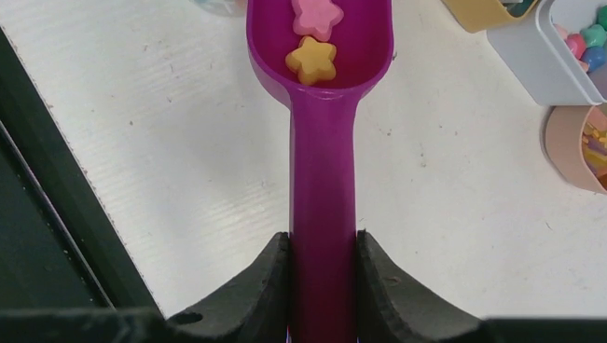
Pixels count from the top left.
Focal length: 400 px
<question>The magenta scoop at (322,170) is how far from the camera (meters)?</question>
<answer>Somewhere near 0.133 meters.</answer>
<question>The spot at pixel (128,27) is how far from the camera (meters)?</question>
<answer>Somewhere near 0.266 meters.</answer>
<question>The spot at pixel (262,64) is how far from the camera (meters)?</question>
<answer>Somewhere near 0.147 meters.</answer>
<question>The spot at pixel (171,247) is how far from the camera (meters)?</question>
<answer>Somewhere near 0.291 meters.</answer>
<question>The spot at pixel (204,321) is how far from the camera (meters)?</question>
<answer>Somewhere near 0.071 meters.</answer>
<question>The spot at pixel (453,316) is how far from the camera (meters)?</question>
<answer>Somewhere near 0.072 meters.</answer>
